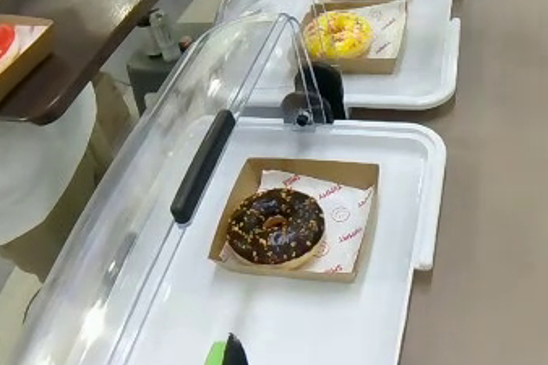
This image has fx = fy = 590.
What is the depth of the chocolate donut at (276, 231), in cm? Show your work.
Actual size ≈ 9.2 cm
Edges: (229, 221), (323, 233)
Size in the image = √((323 - 229)² + (233 - 221)²) = 95 px
Depth = focal length × actual size / size in the image = 590 × 9.2 / 95 = 57.1 cm
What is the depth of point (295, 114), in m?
0.623
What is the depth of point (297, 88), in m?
0.624
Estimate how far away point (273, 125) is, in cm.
65.3
